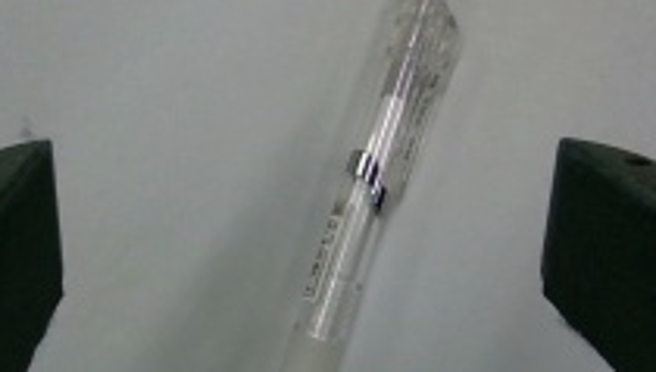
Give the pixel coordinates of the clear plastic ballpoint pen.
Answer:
(370, 226)

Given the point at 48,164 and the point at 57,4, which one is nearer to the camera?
the point at 48,164

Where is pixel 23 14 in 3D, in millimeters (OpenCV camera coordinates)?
(-80, -45, 168)

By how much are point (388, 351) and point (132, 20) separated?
0.104 meters

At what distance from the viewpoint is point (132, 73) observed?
6.62 inches

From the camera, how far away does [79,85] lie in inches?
6.55

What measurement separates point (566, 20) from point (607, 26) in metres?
0.010

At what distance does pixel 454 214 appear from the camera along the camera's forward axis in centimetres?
16.9

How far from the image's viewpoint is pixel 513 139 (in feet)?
0.569

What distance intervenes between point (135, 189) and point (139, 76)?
0.029m

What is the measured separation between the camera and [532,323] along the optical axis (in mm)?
166

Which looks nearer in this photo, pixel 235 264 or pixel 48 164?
pixel 48 164

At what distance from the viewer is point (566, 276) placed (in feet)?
0.333

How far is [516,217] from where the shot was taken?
17.0 cm

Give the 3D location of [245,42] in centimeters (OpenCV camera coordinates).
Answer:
(-2.2, -3.7, 17.2)

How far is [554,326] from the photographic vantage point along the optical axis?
167 millimetres
